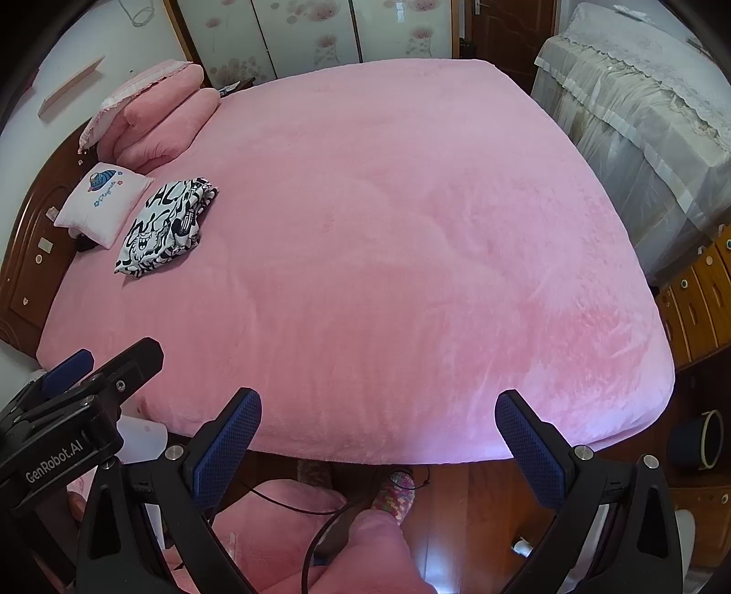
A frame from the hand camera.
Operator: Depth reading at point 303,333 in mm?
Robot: 427
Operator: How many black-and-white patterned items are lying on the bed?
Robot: Just one.
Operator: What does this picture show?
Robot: A bedroom with a large bed covered in a plush pink spread, seen from a camera with black and blue gripper parts in the foreground.
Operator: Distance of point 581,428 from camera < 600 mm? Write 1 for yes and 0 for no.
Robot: 1
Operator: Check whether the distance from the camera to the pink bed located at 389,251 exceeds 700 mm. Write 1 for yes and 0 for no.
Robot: 0
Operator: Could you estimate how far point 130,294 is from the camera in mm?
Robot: 552
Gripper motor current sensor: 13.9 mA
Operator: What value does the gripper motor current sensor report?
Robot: The gripper motor current sensor reports 13.9 mA.
